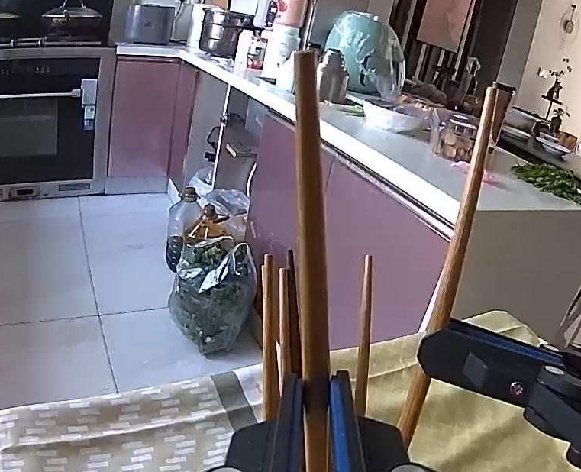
relative depth pixel (526, 139) wrt pixel (340, 212)	1.049 m
relative depth pixel (142, 209) wrt pixel (183, 450)	1.990 m
relative depth pixel (429, 16) wrt pixel (555, 217)	2.489 m
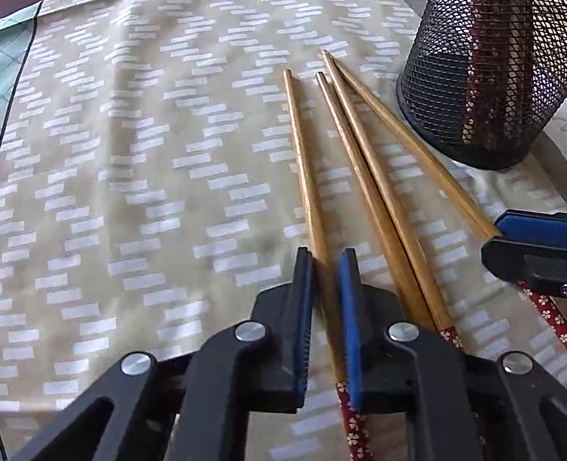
relative depth pixel (307, 101) wrt pixel (75, 365)	0.058 m
relative depth pixel (360, 30) wrt pixel (217, 260)	0.065 m
relative depth pixel (397, 196) wrt pixel (519, 54)	0.040 m
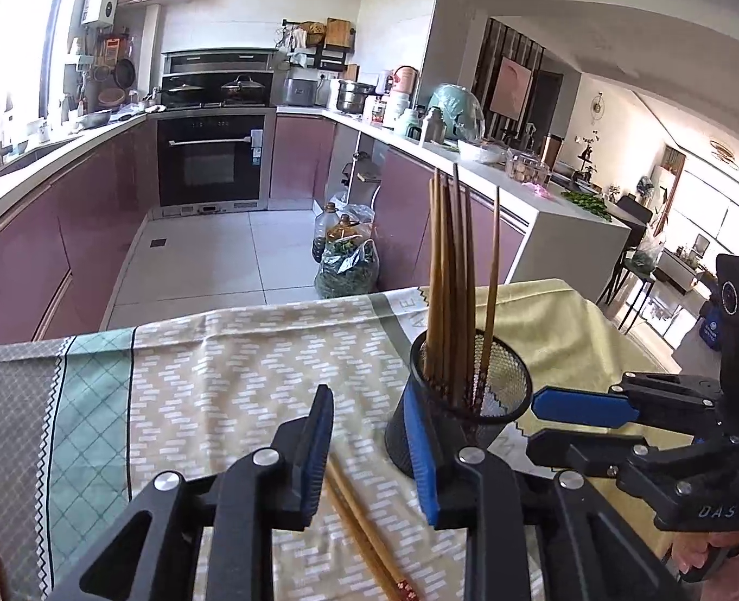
relative depth pixel (87, 328) wrt pixel (547, 375)	0.538 m
relative depth pixel (241, 205) wrt pixel (543, 253)	1.499 m
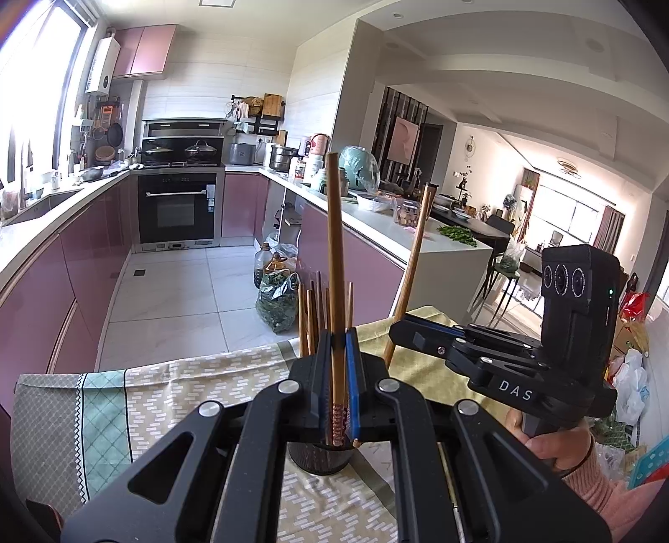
relative depth pixel (202, 90) wrt pixel (467, 236)	0.844 m
relative depth pixel (389, 79) wrt pixel (450, 247)	1.789 m
